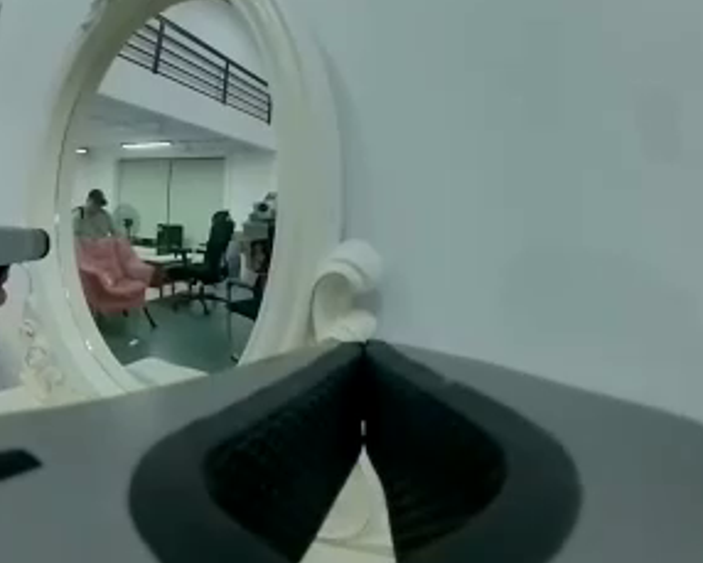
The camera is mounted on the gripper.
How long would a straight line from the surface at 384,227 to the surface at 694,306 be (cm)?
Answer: 29.9 cm
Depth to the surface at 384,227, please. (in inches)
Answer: 13.5 in
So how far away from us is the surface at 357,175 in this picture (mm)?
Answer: 340 mm
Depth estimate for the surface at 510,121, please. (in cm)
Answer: 29.0 cm
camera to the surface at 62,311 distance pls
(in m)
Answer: 0.531 m
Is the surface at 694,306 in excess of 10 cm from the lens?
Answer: yes
